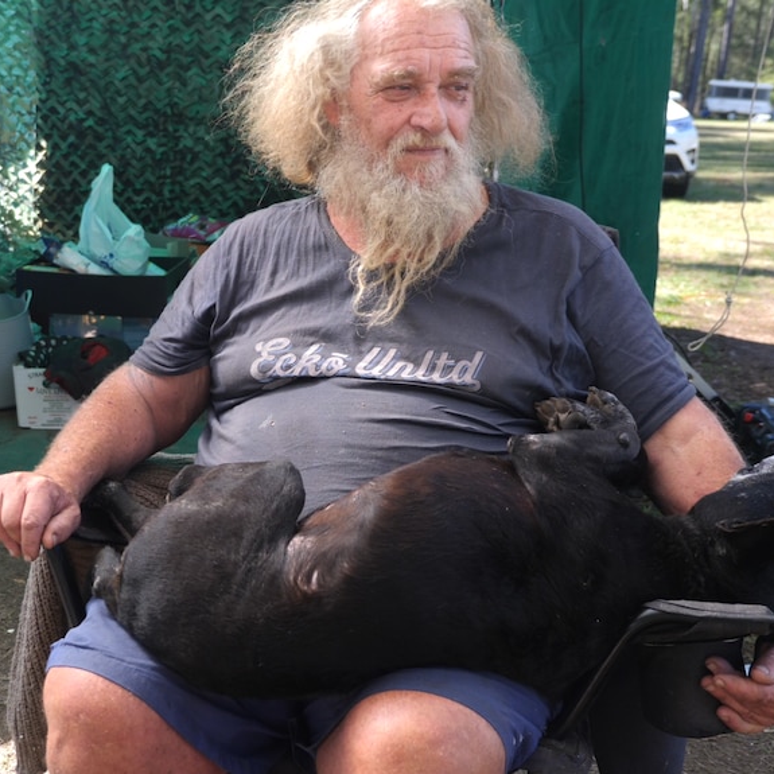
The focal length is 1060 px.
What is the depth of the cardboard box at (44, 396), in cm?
462.5
